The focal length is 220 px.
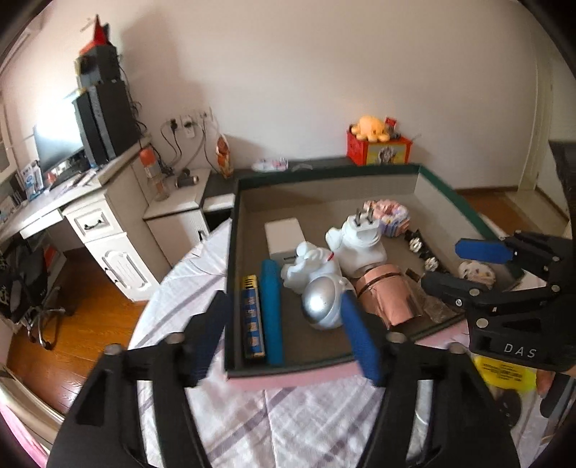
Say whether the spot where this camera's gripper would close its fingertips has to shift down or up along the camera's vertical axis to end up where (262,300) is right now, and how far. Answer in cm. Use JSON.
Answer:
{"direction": "down", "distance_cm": 2.0}

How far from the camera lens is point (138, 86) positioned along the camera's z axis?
770 mm

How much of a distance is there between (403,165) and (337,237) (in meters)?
0.183

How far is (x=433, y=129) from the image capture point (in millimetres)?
1140

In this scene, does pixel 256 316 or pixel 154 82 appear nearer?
pixel 256 316

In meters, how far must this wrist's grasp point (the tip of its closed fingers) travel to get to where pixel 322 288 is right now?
0.039

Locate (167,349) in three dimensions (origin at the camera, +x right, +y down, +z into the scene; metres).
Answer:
(-0.041, 0.040, 0.065)

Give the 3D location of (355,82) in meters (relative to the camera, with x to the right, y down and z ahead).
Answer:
(0.393, -0.834, 0.943)

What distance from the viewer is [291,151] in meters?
1.175

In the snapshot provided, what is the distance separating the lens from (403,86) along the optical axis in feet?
3.130

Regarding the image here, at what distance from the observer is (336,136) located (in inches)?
45.16

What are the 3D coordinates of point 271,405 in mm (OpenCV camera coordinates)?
(-8, 125, 130)

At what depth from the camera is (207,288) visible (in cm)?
21.7

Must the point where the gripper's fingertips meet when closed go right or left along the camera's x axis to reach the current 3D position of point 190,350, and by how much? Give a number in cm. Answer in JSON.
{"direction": "left", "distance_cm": 3.2}

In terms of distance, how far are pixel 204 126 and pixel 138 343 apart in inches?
43.68

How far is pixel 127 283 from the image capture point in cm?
92.0

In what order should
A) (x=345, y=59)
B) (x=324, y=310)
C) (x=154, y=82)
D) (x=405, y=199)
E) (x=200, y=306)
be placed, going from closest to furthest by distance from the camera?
(x=324, y=310) → (x=200, y=306) → (x=405, y=199) → (x=154, y=82) → (x=345, y=59)

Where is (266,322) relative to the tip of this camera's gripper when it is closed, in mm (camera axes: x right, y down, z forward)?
(-12, 34, 37)

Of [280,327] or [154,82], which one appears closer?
[280,327]

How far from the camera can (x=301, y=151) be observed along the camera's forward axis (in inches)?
46.55

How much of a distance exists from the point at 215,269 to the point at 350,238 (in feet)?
0.481

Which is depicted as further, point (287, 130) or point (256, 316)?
point (287, 130)

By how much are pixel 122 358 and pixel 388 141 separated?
48.82 inches

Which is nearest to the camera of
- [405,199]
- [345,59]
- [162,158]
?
[405,199]

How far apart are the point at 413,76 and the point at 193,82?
4.110ft

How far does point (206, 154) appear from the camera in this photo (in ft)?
3.636

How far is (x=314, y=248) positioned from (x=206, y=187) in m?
1.010
